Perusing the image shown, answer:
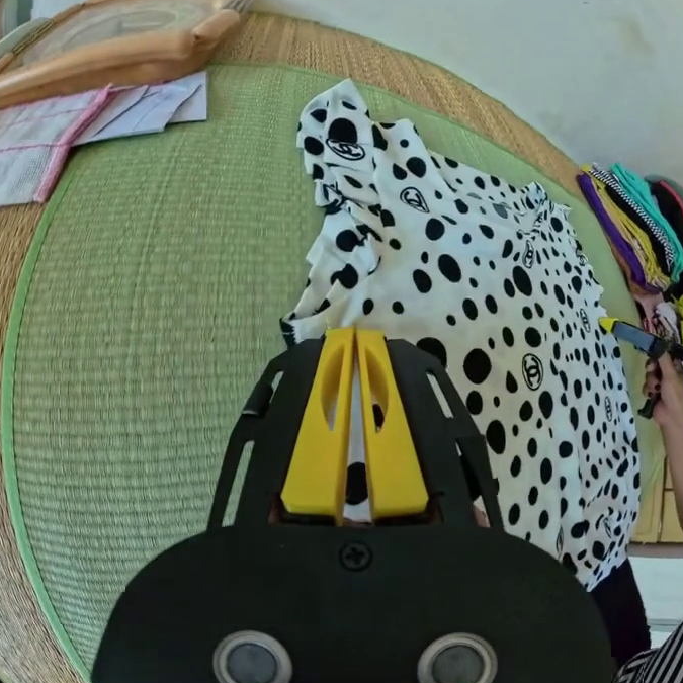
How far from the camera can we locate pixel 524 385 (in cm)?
26.9

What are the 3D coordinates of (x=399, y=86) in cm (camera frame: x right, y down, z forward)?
(9.3, -43.4, 36.1)

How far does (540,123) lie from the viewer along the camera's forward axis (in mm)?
577

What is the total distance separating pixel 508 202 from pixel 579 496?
0.421 metres

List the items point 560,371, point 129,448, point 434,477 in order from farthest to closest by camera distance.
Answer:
1. point 560,371
2. point 129,448
3. point 434,477

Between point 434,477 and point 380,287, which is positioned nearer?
point 434,477

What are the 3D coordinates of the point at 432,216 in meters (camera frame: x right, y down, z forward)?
(0.096, -0.133, 0.275)

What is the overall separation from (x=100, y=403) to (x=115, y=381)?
0.018 meters

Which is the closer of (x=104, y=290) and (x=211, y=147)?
(x=104, y=290)

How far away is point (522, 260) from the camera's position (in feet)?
1.065

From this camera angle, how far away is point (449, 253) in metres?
0.273

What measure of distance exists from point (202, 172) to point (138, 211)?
66 millimetres

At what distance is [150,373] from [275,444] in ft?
0.444

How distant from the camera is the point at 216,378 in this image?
17.6 cm

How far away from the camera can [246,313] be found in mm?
194

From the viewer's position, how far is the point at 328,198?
0.234m

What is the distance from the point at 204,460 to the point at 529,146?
0.865m

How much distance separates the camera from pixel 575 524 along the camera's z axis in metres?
0.234

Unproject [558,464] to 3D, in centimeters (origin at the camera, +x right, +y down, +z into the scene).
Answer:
(25.6, 14.8, 26.0)

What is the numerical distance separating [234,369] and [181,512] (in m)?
0.102

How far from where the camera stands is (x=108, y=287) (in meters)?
0.161

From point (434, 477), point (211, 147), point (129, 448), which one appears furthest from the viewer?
point (211, 147)

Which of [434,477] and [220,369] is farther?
[220,369]
